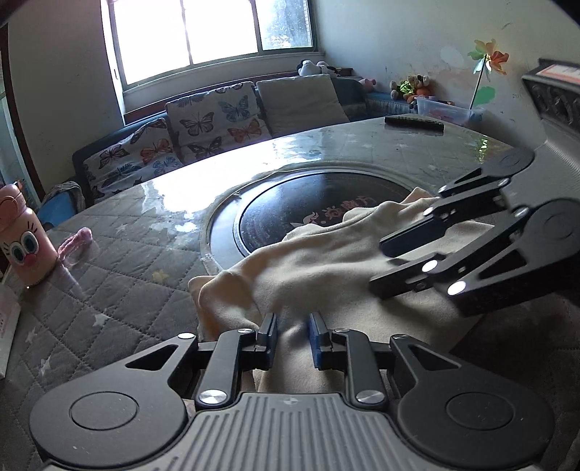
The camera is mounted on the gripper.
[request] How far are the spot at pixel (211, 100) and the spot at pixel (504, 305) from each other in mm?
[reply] Around 1808 mm
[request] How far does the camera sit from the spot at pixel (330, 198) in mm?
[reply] Around 333 mm
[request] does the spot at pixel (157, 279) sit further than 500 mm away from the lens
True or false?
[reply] False
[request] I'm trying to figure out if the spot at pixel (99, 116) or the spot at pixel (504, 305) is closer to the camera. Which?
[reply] The spot at pixel (504, 305)
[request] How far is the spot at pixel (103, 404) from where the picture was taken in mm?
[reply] Around 47 mm
